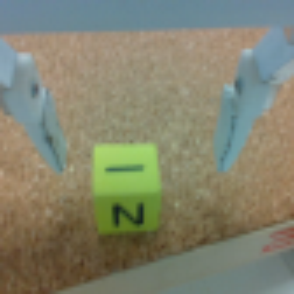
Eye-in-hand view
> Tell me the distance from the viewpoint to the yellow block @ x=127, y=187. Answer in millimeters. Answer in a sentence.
The yellow block @ x=127, y=187 lies at roughly 186 mm from the camera.
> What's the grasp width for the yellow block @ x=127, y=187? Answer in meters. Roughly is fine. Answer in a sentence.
The span of the yellow block @ x=127, y=187 from edge to edge is 0.03 m.
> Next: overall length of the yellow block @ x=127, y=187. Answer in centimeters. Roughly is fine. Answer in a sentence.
Judging from the image, the yellow block @ x=127, y=187 is about 5 cm long.
